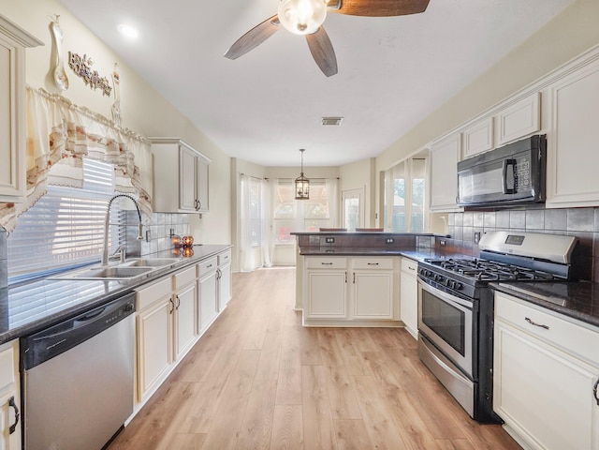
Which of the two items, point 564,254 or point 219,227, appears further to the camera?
point 219,227

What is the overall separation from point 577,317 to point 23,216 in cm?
293

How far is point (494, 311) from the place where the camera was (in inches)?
65.9

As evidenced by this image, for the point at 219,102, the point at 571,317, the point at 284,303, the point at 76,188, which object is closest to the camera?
the point at 571,317

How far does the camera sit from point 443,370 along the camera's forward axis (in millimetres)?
2061

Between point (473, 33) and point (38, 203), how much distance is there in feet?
10.7

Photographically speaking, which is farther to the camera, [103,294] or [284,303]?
[284,303]

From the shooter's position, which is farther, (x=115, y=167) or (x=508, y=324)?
(x=115, y=167)

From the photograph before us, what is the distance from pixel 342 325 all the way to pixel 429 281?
130 cm

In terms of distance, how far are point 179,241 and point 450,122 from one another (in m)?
3.50

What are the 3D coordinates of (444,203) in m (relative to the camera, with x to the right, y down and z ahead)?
(1.46, -0.21, 2.78)

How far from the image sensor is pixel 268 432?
1.65 metres

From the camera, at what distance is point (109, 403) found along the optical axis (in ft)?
4.82

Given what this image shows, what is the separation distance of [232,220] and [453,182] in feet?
15.4

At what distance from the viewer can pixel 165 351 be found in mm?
2080

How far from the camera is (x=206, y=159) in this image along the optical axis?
144 inches

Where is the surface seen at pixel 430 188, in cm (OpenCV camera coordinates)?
(146, -40, 305)

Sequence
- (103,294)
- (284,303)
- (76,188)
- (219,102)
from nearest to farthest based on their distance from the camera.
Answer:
(103,294)
(76,188)
(219,102)
(284,303)

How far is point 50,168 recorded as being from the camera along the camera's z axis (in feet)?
5.32

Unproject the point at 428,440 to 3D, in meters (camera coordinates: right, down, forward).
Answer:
(0.74, 1.24, 1.59)

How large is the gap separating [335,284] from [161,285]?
1.84 metres

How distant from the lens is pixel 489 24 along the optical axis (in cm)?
194

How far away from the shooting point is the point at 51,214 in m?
1.88
